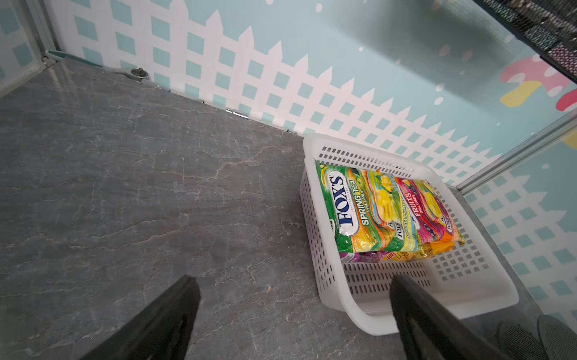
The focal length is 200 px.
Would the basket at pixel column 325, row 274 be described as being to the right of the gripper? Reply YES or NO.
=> YES
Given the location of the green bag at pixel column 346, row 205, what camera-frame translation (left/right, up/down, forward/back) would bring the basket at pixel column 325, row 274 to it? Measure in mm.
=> Right 36 millimetres; up 79 millimetres; forward 28 millimetres
